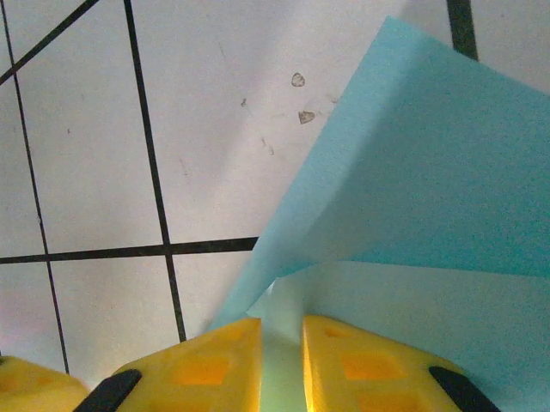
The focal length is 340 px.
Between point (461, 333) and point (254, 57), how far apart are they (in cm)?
8.4

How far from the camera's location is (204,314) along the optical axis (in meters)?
0.116

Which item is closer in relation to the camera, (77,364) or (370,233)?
(370,233)

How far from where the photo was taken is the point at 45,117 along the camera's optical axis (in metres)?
0.163

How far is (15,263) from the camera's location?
0.204 metres

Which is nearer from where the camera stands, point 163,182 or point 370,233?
point 370,233

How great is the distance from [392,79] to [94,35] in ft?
0.399

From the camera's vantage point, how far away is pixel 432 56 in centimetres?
6.8

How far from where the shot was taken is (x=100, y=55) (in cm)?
13.2

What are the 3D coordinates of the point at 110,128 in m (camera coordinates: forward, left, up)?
(0.134, 0.065, 0.032)

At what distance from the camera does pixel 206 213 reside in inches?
4.33

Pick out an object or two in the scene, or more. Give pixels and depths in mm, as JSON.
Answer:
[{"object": "paper", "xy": [430, 197], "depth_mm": 69}]

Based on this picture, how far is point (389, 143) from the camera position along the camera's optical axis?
0.072 meters

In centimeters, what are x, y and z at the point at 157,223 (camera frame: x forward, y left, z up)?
(12.5, 4.3, -0.5)

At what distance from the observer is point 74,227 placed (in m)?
0.159

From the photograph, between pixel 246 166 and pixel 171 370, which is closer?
pixel 171 370

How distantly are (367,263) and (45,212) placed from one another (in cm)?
17.1

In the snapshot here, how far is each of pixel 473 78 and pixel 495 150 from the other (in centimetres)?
1.5
